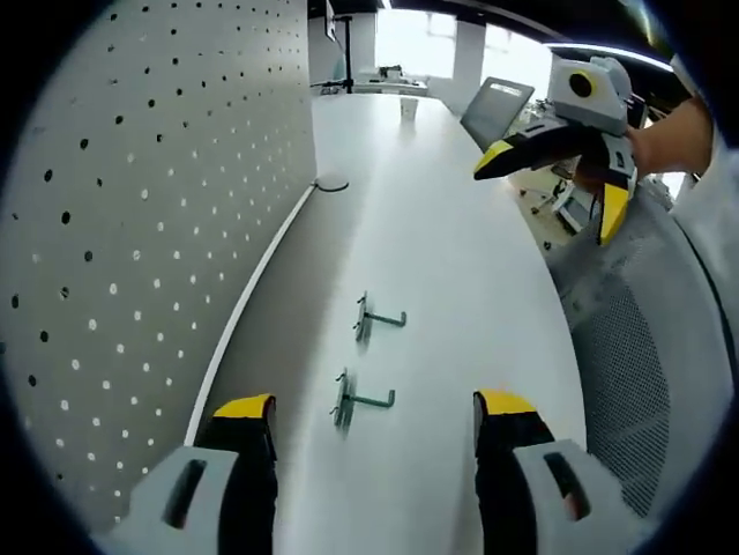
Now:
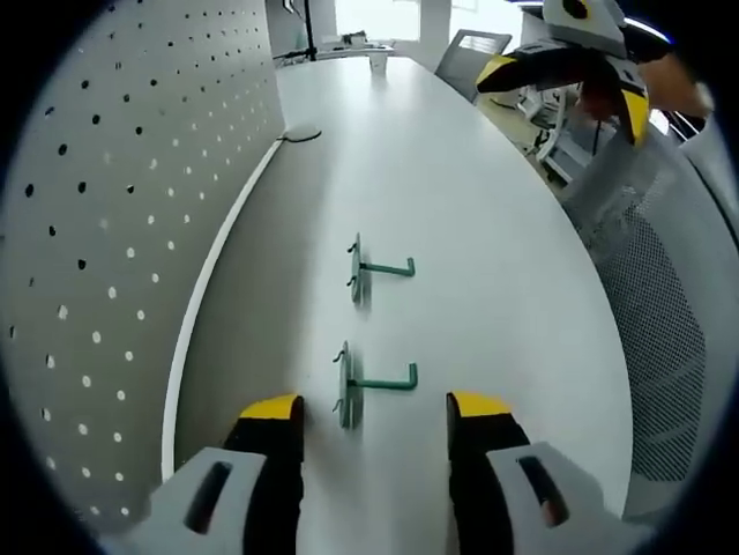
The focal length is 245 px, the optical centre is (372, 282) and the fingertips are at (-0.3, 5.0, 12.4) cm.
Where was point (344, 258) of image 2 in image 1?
[353, 307]
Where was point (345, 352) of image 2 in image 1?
[345, 374]
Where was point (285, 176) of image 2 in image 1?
[313, 228]
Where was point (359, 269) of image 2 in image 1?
[363, 317]
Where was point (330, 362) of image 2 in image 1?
[334, 381]
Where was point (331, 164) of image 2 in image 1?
[354, 220]
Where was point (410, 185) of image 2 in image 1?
[416, 248]
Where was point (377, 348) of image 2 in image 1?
[369, 376]
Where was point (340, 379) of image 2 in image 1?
[339, 393]
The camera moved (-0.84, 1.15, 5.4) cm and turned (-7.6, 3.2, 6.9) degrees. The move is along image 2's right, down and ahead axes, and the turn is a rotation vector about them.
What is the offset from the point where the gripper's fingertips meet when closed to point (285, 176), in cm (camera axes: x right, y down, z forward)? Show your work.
In image 1: (313, 228)
Lens distortion: too large to triangulate
Depth by eye: about 23.7 cm
Right of the camera: about -9.5 cm
Down from the camera: about -11.6 cm
Offset = (right, down, depth) - fingertips = (-9.5, -11.6, 23.7) - (-0.3, 5.0, 12.4) = (-9.2, -16.6, 11.3) cm
Would closing now pinch that exact spot? no
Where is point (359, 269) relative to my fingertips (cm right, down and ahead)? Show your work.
In image 1: (363, 317)
Lens distortion: small
Corrected for the turn = (363, 317) rotated by (7.6, -3.2, -6.9) degrees = (352, 286)
Disparity in y = 286 - 269 = 17 px
Pixels from centre = 286 - 282 = 4 px
Depth = (focal length * move down - pixels from centre * move ahead) / disparity = (245 * 1.15 - 4 * 5.4) / 17 = (281.75 - 21.6) / 17 = 260.15 / 17 = 15.3 cm
Right of the camera = (x - centre x) * depth / focal length = (359 - 372) * 15.3 / 245 = -0.8 cm
Down from the camera = (y - centre y) * depth / focal length = (269 - 282) * 15.3 / 245 = -0.8 cm
Offset = (right, down, depth) - fingertips = (-0.8, -0.8, 15.3) - (-0.3, 5.0, 12.4) = (-0.5, -5.8, 2.9) cm
Would closing now pinch that exact spot? no
